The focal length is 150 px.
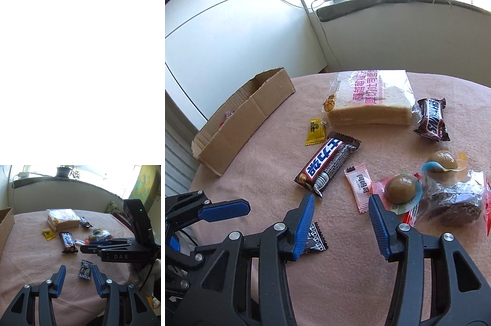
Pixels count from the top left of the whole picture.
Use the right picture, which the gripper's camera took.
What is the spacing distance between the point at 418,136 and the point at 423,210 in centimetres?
9.1

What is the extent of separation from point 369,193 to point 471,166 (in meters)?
0.113

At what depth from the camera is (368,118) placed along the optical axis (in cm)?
17.2

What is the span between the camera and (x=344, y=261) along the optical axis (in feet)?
0.357

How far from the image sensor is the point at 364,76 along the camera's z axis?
0.590 feet

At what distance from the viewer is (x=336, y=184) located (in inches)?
6.08

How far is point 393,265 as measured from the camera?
0.093 metres

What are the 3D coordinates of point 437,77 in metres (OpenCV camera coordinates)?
(0.189, -0.149, 0.189)

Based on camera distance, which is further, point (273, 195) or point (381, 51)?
point (381, 51)

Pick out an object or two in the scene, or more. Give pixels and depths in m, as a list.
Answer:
- white sachet [359, 187]: 0.140 m
- bagged bread loaf [371, 100]: 0.160 m
- yellow sachet [315, 130]: 0.202 m

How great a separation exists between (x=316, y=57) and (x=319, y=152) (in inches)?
27.01

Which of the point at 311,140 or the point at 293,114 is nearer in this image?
the point at 311,140

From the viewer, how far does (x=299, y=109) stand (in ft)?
0.862

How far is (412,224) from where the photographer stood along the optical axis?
0.097 m

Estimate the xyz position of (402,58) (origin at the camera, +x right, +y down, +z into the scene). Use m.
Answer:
(0.296, -0.428, 0.467)

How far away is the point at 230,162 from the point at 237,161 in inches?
0.96

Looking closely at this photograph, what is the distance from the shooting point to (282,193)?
0.171 meters

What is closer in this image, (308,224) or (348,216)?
(308,224)
